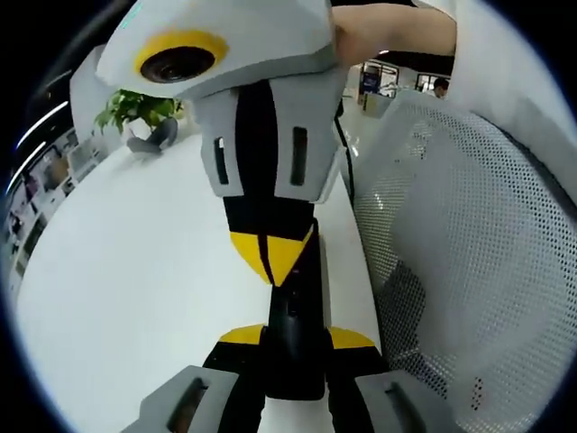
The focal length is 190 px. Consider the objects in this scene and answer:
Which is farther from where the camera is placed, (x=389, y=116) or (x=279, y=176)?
(x=389, y=116)

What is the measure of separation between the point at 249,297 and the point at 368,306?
97 mm

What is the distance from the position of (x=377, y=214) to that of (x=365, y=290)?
0.295ft

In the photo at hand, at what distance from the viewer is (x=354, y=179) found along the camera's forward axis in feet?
0.830

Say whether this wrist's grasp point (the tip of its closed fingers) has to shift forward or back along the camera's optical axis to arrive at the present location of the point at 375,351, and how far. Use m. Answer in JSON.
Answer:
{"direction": "back", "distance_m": 0.052}

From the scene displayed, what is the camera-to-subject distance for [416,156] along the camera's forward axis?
155 mm

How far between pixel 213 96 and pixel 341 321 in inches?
6.66

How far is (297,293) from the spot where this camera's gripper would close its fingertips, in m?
0.016

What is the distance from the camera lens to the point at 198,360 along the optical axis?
4.11 inches

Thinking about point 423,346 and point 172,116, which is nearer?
point 423,346

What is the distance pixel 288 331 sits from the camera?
11.8 centimetres

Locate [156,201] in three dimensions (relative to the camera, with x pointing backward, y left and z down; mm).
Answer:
(-238, 226, -50)

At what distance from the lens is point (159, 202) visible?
0.236m

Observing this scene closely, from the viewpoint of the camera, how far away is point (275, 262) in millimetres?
120

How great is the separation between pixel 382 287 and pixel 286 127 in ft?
0.516

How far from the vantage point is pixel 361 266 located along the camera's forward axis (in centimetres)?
16.6

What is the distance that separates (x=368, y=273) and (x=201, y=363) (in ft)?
0.518

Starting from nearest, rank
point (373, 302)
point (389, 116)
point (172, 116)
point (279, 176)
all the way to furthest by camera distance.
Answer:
point (279, 176), point (373, 302), point (389, 116), point (172, 116)

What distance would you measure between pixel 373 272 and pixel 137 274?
25.4 cm

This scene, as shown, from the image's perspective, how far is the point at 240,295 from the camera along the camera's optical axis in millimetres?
146

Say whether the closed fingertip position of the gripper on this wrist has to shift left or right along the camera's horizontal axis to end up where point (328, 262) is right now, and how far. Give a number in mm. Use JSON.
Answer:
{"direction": "right", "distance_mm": 29}

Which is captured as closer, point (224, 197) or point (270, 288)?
point (224, 197)

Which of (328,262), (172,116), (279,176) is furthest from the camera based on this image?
(172,116)

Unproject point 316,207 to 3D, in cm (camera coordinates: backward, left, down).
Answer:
(-22.1, -2.1, -3.0)

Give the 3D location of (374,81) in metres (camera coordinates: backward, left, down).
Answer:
(-3.926, -2.211, -4.435)

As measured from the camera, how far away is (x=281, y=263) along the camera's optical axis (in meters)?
0.120

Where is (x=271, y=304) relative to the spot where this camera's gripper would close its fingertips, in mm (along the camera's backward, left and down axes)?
(-12, 18, 3)
